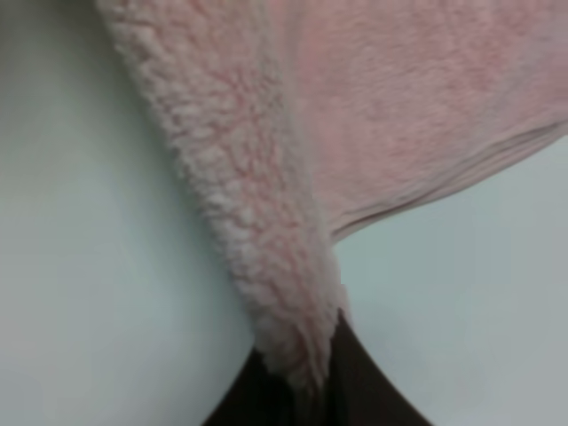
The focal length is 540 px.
Prompt: Camera distance of the spot at (x=61, y=152)? [centimeters]
Response: 22.5

Prompt: What's the z-distance of the spot at (x=37, y=297) from the camera? [centimeters]
Response: 24.5

Prompt: Give me the range from the camera to the spot at (x=184, y=399). [centimeters]
Response: 27.5

Prompt: Distance of the spot at (x=493, y=230) from the lens? [centimeters]
Response: 27.1

